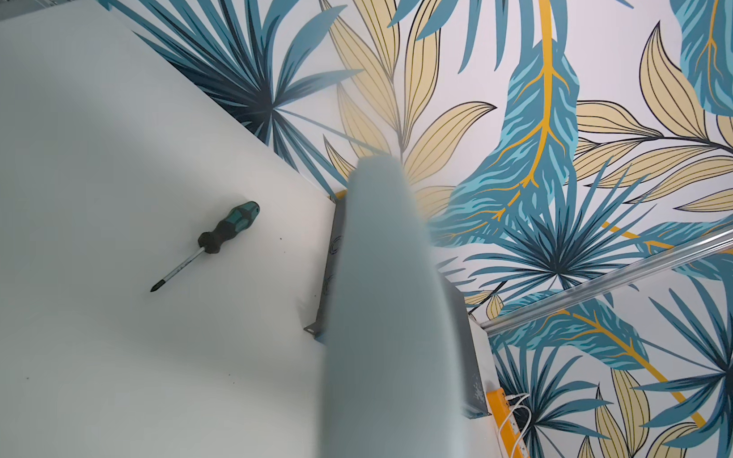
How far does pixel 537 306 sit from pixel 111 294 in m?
1.00

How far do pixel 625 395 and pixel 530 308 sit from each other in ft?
0.95

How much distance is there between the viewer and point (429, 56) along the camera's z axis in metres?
0.47

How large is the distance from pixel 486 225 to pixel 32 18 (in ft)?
2.55

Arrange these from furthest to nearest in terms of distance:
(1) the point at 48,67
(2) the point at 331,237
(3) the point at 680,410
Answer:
(3) the point at 680,410
(2) the point at 331,237
(1) the point at 48,67

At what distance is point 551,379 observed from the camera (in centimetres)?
80.0

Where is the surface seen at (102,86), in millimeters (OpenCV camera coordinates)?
(-313, -158, 365)

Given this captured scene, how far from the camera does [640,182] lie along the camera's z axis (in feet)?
2.04

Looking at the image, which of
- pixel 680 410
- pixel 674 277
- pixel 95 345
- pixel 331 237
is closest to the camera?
pixel 95 345

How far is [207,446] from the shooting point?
0.28m

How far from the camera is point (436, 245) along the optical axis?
75.3 centimetres

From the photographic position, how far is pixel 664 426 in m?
0.61

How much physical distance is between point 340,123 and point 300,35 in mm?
138

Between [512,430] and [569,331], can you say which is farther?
[569,331]

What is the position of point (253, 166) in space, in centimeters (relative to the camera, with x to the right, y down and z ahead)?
(-18.4, -9.5, 49.8)

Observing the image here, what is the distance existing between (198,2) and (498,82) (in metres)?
0.46

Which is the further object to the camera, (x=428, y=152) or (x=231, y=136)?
(x=428, y=152)

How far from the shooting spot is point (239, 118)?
0.54 metres

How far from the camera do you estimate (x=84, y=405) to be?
232 mm

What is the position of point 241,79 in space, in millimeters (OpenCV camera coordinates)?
(-202, -227, 495)

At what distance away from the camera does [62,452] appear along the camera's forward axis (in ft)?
0.70

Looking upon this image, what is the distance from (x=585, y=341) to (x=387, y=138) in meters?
0.74

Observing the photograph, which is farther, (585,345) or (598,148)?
(585,345)
